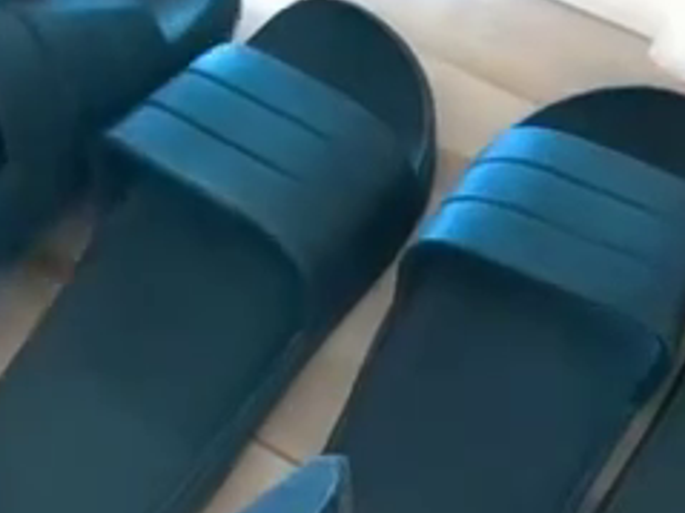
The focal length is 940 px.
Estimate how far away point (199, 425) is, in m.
0.29
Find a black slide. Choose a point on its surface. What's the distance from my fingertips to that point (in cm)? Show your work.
Where the fingertips would meet: at (549, 498), depth ≈ 10.9 cm
Black slide: at (270, 153), depth ≈ 29.7 cm
Ahead = object depth − fingertip depth = 29.7 − 10.9 = 18.8 cm
Right of the fingertips ≈ -7.1 cm
Down from the fingertips ≈ -7.8 cm
Distance = √(ahead² + right² + down²) = √(18.8² + (-7.1)² + (-7.8)²) = 21.6 cm
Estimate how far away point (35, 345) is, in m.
0.30
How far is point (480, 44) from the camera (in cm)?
39.3
